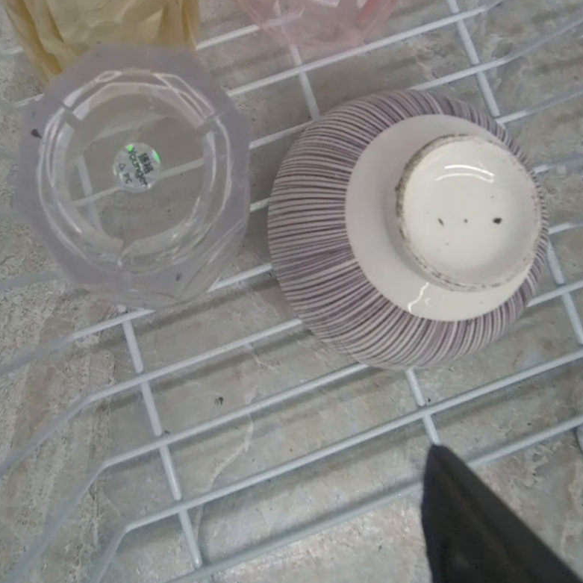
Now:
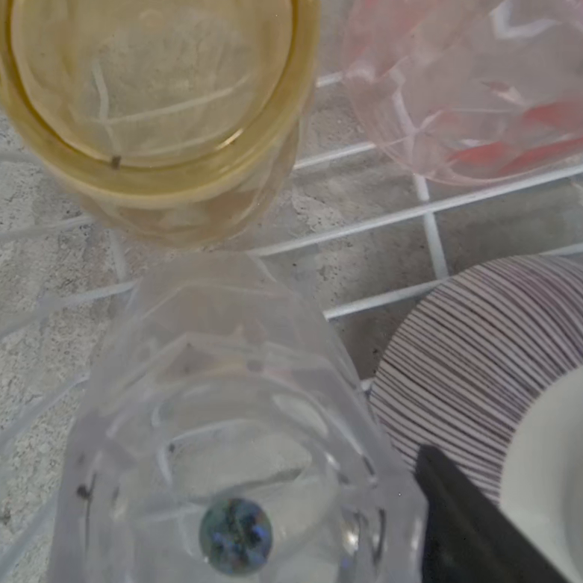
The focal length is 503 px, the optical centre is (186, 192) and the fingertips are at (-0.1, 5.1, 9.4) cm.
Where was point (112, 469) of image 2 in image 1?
[59, 126]
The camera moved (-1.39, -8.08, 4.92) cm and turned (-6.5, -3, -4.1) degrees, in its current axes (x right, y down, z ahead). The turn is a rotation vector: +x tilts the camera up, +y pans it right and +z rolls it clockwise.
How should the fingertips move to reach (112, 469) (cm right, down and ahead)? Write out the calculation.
Same point in image 1: (59, 126)
Lens distortion: small
Without the rotation = (59, 126) rotated by (6.5, 3, 4.1) degrees = (91, 60)
Shift in y = 60 - 469 = -409 px
Pixels from centre = 60 - 192 = -132 px
Depth = (focal length · move down - pixels from centre · move ahead) / shift = (503 · (-8.08) - (-132) · 4.92) / (-409) = (-4064.24 - (-649.44)) / (-409) = -3414.8 / (-409) = 8.3 cm
Right of the camera ≈ -1.2 cm
Down from the camera ≈ 4.3 cm
From the fingertips = (right, down, depth) - fingertips = (-1.2, 4.3, 8.3) - (-0.1, 5.1, 9.4) = (-1.1, -0.8, -1.1) cm
Would closing now pinch that exact spot? maybe
